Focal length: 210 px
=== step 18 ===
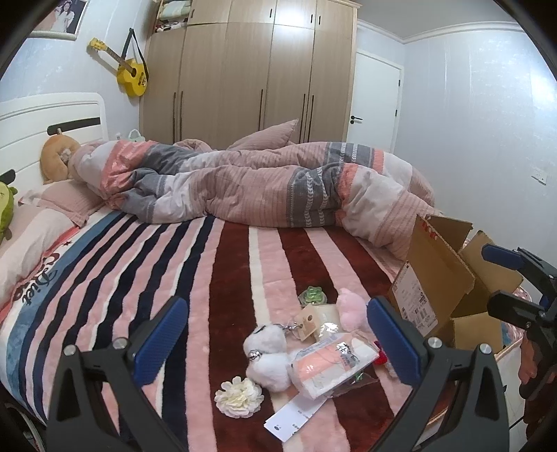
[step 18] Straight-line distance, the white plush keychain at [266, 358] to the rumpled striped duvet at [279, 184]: 43.6 cm.
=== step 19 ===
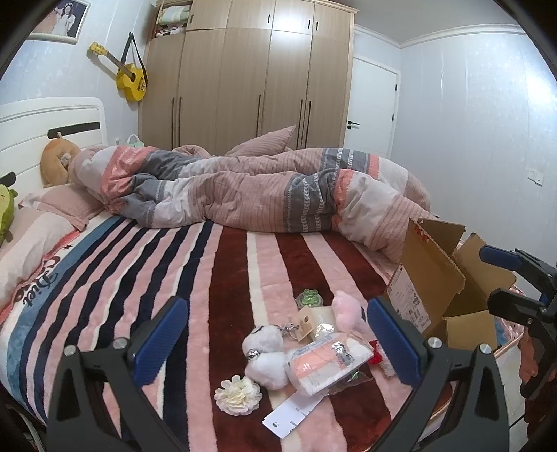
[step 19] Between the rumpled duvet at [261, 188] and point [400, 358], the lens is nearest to point [400, 358].
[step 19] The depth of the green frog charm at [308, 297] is 36.9 cm.
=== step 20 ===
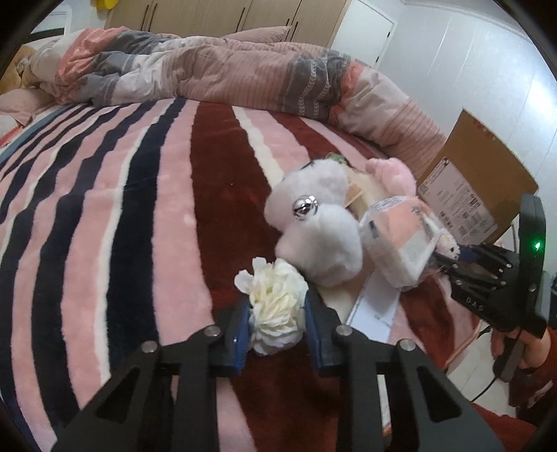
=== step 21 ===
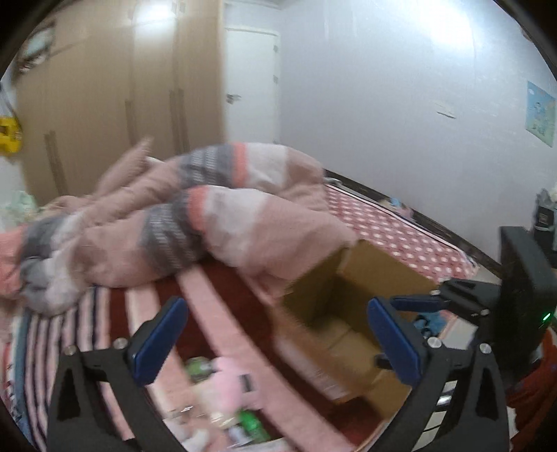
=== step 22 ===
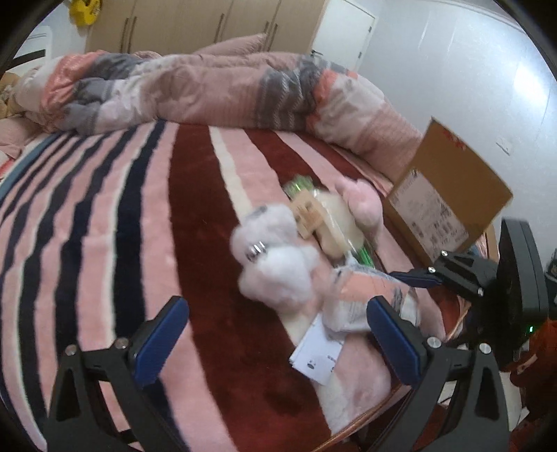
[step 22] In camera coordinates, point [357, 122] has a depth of 39.3 cm.
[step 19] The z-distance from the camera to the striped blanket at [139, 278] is 38.2 cm.
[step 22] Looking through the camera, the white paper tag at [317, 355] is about 14.7 cm away.
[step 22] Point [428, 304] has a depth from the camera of 22.3 cm.
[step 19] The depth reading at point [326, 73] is 168.0 cm.
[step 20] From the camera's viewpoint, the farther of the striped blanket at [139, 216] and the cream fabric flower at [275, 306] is the striped blanket.
